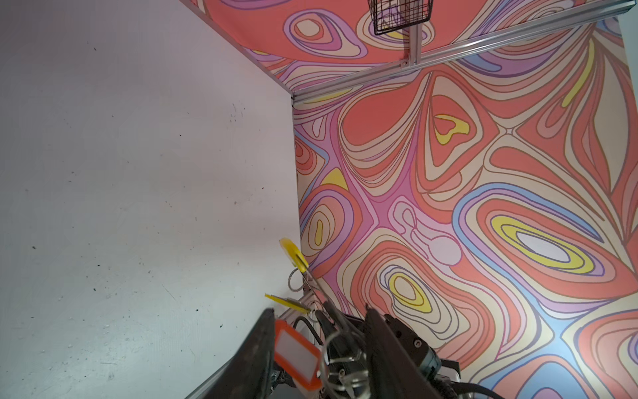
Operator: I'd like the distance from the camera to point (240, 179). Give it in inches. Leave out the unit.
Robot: 22.3
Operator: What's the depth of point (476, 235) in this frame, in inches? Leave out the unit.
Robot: 26.5
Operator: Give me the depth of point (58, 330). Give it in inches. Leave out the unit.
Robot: 10.5
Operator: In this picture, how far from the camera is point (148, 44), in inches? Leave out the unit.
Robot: 15.2
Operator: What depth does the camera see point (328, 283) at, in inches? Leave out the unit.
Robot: 33.9
